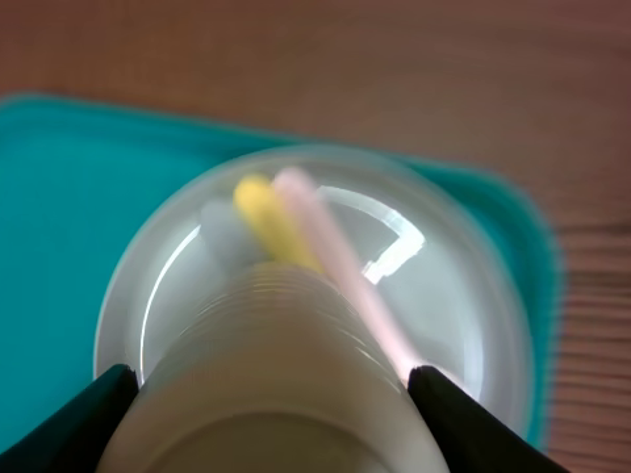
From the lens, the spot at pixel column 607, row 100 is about 23.0 centimetres away.
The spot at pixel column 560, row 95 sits 23.0 centimetres from the camera.
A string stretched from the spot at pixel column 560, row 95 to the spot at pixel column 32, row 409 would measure 30.8 centimetres.
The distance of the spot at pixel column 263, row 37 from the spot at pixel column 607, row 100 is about 17.9 centimetres.
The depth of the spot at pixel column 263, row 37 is 22.6 centimetres.
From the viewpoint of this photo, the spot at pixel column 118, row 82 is 21.9 centimetres away.
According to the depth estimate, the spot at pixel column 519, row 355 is 19.8 centimetres from the camera.
